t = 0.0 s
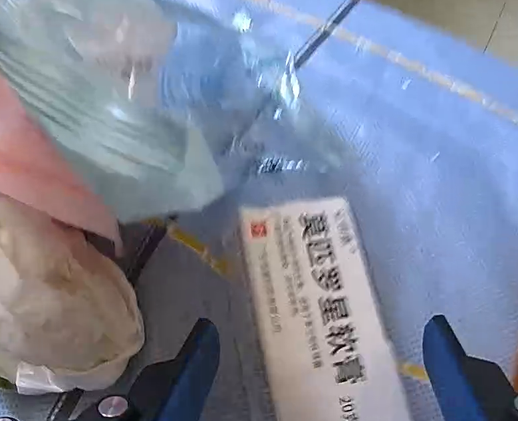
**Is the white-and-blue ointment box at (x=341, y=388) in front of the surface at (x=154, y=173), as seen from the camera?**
No

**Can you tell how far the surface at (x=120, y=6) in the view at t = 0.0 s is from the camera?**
87 millimetres

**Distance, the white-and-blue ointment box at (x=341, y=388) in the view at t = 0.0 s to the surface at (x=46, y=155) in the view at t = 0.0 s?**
103 millimetres

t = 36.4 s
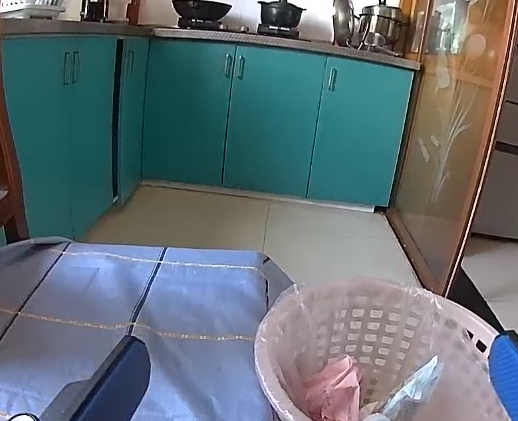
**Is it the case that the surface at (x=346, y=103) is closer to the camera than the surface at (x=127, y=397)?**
No

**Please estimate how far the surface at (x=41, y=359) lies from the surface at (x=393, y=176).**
1826 millimetres

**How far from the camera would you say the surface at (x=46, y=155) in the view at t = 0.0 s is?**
92 millimetres

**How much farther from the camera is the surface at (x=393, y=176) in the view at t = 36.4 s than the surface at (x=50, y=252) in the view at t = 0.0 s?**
1836 millimetres

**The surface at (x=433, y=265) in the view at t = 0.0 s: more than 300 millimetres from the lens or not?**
No

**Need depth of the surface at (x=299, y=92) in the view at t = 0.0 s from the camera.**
196 millimetres

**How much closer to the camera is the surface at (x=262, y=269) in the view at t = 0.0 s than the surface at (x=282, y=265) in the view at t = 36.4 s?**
1337 millimetres

